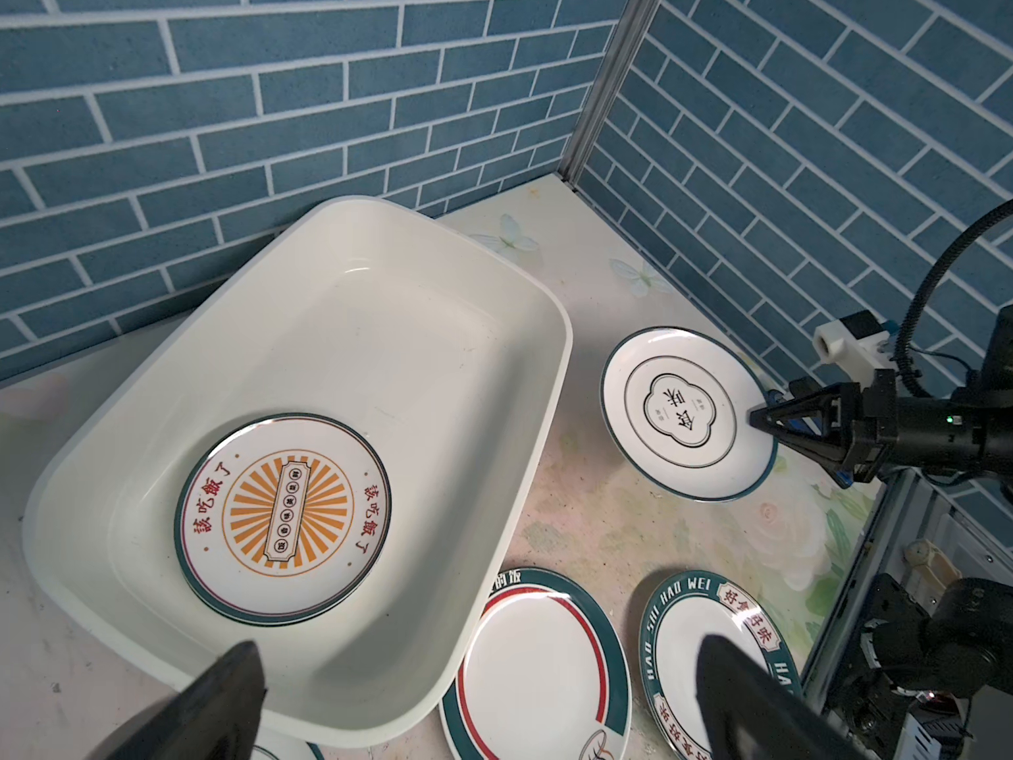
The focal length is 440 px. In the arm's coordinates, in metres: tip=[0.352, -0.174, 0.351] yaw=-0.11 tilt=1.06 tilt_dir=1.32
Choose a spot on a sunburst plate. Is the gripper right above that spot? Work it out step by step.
Sunburst plate: pixel (281, 517)
Going straight down, the gripper lands at: (375, 697)
Offset right in the image ≈ -0.097 m
Offset up in the image ≈ 0.128 m
Image right, in the arm's axes = (cos(yaw), sin(yaw)) = (cos(-0.11), sin(-0.11)) = (0.994, -0.110)
Image up, in the arm's axes = (-sin(yaw), cos(yaw)) = (0.110, 0.994)
Move = offset right × image right + offset up × image up = -0.097 × (0.994, -0.110) + 0.128 × (0.110, 0.994) = (-0.082, 0.138) m
Goal = tip + move = (0.352, -0.174) + (-0.082, 0.138) = (0.270, -0.036) m
Distance to move = √((-0.082)² + 0.138²) = 0.161 m
Lined up (within 0.02 m)? 0.161 ≥ 0.02, so no
